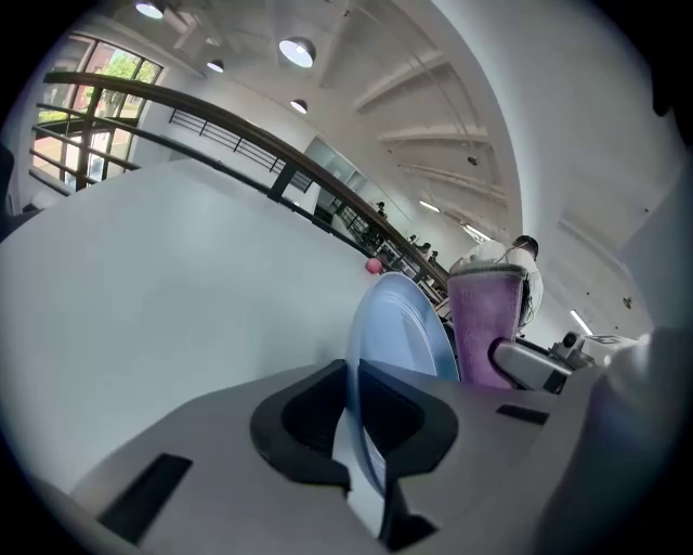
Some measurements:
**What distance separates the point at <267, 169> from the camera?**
Relative to the camera, the point at <267, 169> sits at a depth of 180.1 in.

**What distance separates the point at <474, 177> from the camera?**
Relative to the camera, the point at <474, 177> sits at a depth of 118.2 in.

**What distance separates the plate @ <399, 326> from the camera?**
Relative to the camera, the plate @ <399, 326> sits at a depth of 7.6 in.

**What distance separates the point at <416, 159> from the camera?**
Relative to the camera, the point at <416, 159> sits at a depth of 172.6 in.

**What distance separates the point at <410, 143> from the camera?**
Relative to the camera, the point at <410, 143> sits at a depth of 151.5 in.

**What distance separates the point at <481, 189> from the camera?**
Relative to the camera, the point at <481, 189> sits at a depth of 118.6 in.

